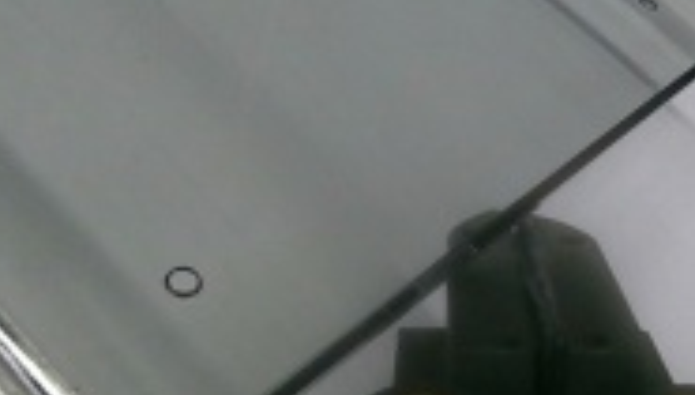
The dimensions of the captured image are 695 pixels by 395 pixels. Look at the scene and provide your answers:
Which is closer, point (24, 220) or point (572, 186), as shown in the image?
point (24, 220)

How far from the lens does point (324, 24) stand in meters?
0.143

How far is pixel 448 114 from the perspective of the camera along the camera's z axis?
136 millimetres

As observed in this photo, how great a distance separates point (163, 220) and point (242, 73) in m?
0.029

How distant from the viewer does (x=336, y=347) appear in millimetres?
92

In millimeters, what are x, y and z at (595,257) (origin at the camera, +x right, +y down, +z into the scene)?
(30, 7, 96)

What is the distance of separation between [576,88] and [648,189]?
2.3cm

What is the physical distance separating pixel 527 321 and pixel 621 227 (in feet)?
0.170

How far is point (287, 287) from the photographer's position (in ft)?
0.350

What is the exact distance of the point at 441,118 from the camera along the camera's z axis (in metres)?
0.132

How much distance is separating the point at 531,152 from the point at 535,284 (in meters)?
0.048

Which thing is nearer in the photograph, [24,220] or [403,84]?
[24,220]

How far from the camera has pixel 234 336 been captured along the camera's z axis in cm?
10.3

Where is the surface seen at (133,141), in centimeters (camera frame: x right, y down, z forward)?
(-3.1, -0.8, 12.5)

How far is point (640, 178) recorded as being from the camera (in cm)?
13.4

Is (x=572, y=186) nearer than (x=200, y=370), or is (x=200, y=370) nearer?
(x=200, y=370)

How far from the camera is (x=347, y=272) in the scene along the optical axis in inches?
4.02

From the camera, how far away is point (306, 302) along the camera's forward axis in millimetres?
100

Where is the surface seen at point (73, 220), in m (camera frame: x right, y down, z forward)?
(-0.037, 0.003, 0.116)

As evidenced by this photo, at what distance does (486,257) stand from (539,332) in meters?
0.020

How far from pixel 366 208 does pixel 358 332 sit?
2.3 cm
